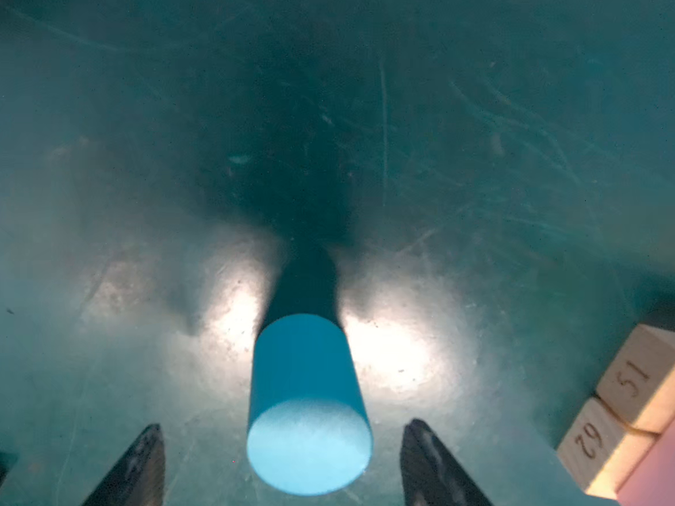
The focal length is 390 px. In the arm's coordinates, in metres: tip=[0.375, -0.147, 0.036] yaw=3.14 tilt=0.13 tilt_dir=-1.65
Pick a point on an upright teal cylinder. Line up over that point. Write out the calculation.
Upright teal cylinder: pixel (306, 376)
Spot straight below the gripper: (279, 447)
Error right in the picture ~ 0.006 m
Error up in the picture ~ 0.016 m
Picture right, in the arm's axes = (cos(yaw), sin(yaw)) = (cos(3.14), sin(3.14)) = (-1.000, 0.002)
Picture up, in the arm's axes = (-sin(yaw), cos(yaw)) = (-0.002, -1.000)
Move = error right * picture right + error up * picture up = 0.006 * (-1.000, 0.002) + 0.016 * (-0.002, -1.000) = (-0.006, -0.016) m
Target = tip + move = (0.375, -0.147) + (-0.006, -0.016) = (0.369, -0.163) m
Distance to move = sqrt((-0.006)**2 + (-0.016)**2) = 0.017 m
Lined up before the move (within 0.02 m)? 0.017 < 0.02, so yes
